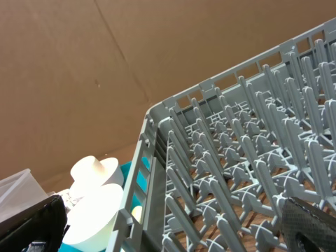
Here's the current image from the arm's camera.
Up or down in image to aim the jaws at the bowl at (91,214)	Down.
estimated depth of the bowl at (91,214)	15 inches.
hand lateral shift for the bowl at (91,214)	Left by 5 inches.
